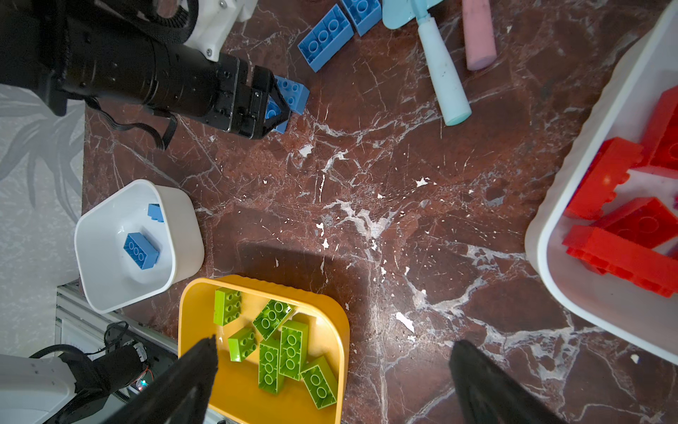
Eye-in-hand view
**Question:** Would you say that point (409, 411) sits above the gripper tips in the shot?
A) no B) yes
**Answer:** A

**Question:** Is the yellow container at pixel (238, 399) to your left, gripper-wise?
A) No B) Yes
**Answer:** B

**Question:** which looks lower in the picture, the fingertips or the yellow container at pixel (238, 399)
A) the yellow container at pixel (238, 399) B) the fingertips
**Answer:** A

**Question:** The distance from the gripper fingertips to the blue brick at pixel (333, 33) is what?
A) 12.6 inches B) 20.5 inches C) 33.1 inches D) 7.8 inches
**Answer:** A

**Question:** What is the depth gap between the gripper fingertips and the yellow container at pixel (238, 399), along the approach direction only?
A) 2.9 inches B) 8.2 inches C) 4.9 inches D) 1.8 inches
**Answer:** C

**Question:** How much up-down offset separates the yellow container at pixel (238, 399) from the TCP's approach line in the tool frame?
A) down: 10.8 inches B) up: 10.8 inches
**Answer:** A

